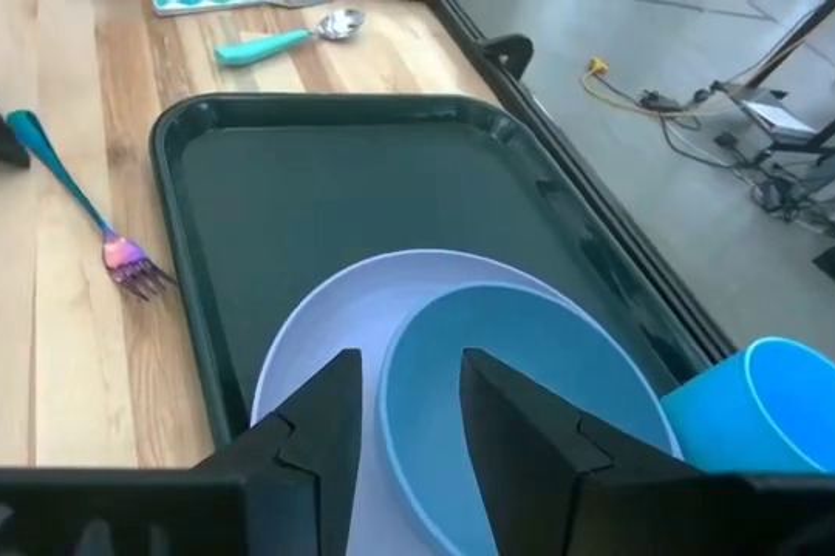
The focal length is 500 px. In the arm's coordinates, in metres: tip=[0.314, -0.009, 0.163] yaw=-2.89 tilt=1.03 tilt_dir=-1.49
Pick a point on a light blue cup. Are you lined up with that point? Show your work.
Light blue cup: pixel (761, 414)
Going straight down, the gripper lands at: (284, 529)
Error right in the image ≈ 0.231 m
Error up in the image ≈ 0.049 m
Image right, in the arm's axes = (cos(yaw), sin(yaw)) = (cos(-2.89), sin(-2.89)) = (-0.969, -0.249)
Image up, in the arm's axes = (-sin(yaw), cos(yaw)) = (0.249, -0.969)
Move = error right · image right + error up · image up = 0.231 · (-0.969, -0.249) + 0.049 · (0.249, -0.969) = (-0.212, -0.105) m
New position = tip + move = (0.314, -0.009) + (-0.212, -0.105) = (0.102, -0.114) m
Length of the move = √((-0.212)² + (-0.105)²) = 0.237 m
Lined up (within 0.02 m)? 0.237 ≥ 0.02, so no
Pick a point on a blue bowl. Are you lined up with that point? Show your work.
Blue bowl: pixel (504, 318)
Going straight down, the gripper lands at: (284, 529)
Error right in the image ≈ 0.109 m
Error up in the image ≈ 0.107 m
Image right, in the arm's axes = (cos(yaw), sin(yaw)) = (cos(-2.89), sin(-2.89)) = (-0.969, -0.249)
Image up, in the arm's axes = (-sin(yaw), cos(yaw)) = (0.249, -0.969)
Move = error right · image right + error up · image up = 0.109 · (-0.969, -0.249) + 0.107 · (0.249, -0.969) = (-0.079, -0.131) m
New position = tip + move = (0.314, -0.009) + (-0.079, -0.131) = (0.235, -0.140) m
Length of the move = √((-0.079)² + (-0.131)²) = 0.153 m
Lined up (within 0.02 m)? 0.153 ≥ 0.02, so no
